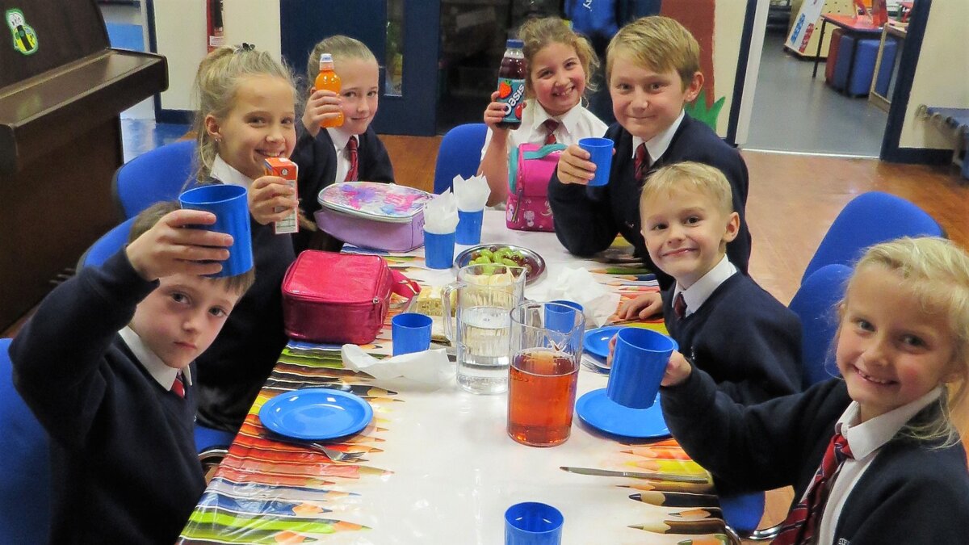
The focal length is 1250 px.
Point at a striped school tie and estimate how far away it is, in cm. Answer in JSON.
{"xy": [814, 496], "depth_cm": 173.3}
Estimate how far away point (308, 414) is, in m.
1.855
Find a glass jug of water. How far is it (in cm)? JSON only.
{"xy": [483, 324], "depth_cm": 197.7}
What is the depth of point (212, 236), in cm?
156.3
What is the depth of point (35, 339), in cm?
157.6
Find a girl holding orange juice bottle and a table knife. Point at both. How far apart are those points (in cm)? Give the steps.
Girl holding orange juice bottle: pixel (338, 128), depth: about 288.7 cm
Table knife: pixel (635, 475), depth: about 175.8 cm
Gap in the image plane: about 83.0 cm
Depth gap = 288.7 - 175.8 = 112.9 cm
Distance = sqrt(gap in the image plane^2 + depth gap^2) = sqrt(83.0^2 + 112.9^2) = 140.1 cm
